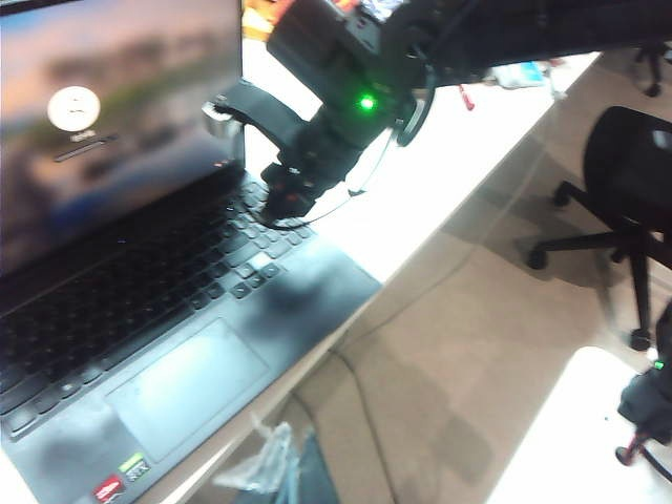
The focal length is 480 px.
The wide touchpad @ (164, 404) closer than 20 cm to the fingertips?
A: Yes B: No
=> B
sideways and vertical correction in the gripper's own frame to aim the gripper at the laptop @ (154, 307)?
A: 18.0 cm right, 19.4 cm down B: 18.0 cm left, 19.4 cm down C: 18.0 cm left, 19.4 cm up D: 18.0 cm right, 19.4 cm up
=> B
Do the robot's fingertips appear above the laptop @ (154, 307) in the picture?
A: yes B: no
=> B
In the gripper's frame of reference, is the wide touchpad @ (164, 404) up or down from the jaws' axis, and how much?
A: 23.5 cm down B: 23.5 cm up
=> A
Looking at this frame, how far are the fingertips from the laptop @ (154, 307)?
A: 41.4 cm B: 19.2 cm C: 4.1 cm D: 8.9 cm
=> A
